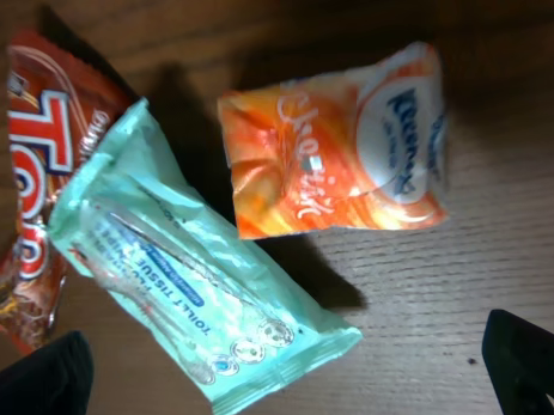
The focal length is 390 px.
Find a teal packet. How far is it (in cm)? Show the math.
Pixel: (247, 334)
Opposite edges: (88, 161), (292, 381)
Size in pixels = √((292 - 88)² + (381 - 161)²) = 300 px
True size ≈ 12.0 cm
Distance from the camera = focal length × true size / size in pixels = 390 × 12.0 / 300 = 15.6 cm
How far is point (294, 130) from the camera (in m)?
0.117
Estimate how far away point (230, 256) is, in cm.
14.1
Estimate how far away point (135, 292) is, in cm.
15.0
